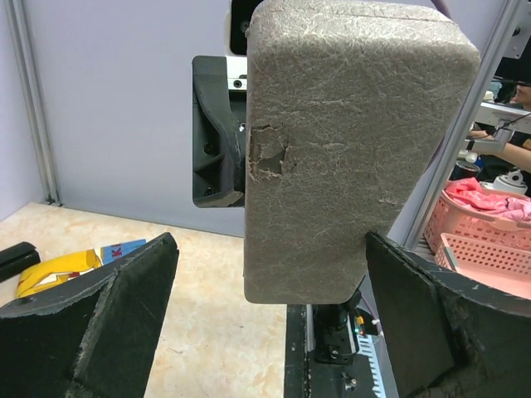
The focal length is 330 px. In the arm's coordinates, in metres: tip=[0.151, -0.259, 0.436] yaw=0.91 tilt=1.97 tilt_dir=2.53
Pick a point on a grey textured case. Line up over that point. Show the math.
Grey textured case: pixel (358, 84)
Going straight down, the gripper lands at: (270, 253)
Error right in the picture ≈ 0.018 m
Error up in the picture ≈ -0.029 m, after correcting for the viewing angle (in raw pixels, the point is above the landing spot)
Picture right, in the arm's axes = (cos(yaw), sin(yaw)) = (cos(0.91), sin(0.91)) = (0.614, 0.790)
Picture up, in the arm's axes = (-sin(yaw), cos(yaw)) = (-0.790, 0.614)
Move = error right × picture right + error up × picture up = 0.018 × (0.614, 0.790) + (-0.029) × (-0.790, 0.614) = (0.034, -0.004) m
New position = tip + move = (0.151, -0.259) + (0.034, -0.004) = (0.185, -0.263) m
Length of the move = √(0.034² + (-0.004)²) = 0.034 m
Lined up to begin with (within 0.02 m)? 0.034 ≥ 0.02, so no
